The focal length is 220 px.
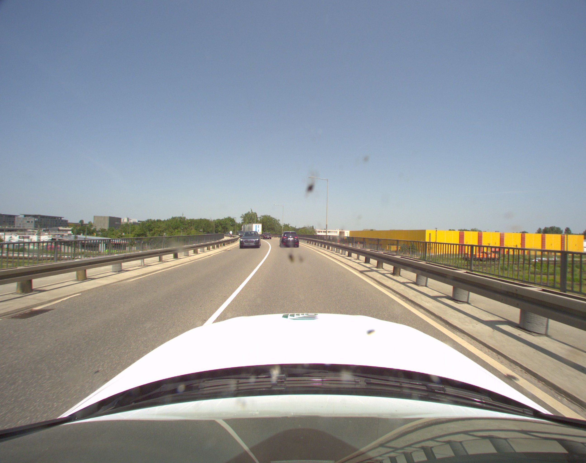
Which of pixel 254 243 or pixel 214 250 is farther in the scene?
pixel 254 243

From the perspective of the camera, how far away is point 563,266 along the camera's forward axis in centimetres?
497

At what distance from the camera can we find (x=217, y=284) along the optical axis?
21.3ft

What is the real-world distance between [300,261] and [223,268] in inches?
151

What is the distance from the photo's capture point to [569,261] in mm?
4770

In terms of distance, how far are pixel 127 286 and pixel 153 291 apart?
1296mm

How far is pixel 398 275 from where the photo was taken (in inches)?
278

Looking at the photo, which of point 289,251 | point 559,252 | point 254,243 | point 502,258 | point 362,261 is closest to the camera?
point 559,252

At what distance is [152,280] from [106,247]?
554 cm

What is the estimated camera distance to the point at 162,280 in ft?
23.5

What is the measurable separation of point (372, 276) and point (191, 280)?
5.89 metres

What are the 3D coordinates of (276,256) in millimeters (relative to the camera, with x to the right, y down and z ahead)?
(-1293, 1634, 13571)

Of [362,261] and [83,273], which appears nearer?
[83,273]

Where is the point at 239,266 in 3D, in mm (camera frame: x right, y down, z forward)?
(-2630, 1636, 10011)

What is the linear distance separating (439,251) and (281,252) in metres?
10.4

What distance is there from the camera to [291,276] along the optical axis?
7.46 meters

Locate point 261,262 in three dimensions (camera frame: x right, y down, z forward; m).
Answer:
(-1.82, 1.61, 11.21)

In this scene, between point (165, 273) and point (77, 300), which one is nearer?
point (77, 300)

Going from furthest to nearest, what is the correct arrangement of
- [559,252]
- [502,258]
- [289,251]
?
[289,251] → [502,258] → [559,252]

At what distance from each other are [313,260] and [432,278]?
728 cm

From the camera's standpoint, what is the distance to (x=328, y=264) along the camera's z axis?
10.3 m

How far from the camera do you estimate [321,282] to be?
6.54 metres

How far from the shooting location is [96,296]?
18.0 ft
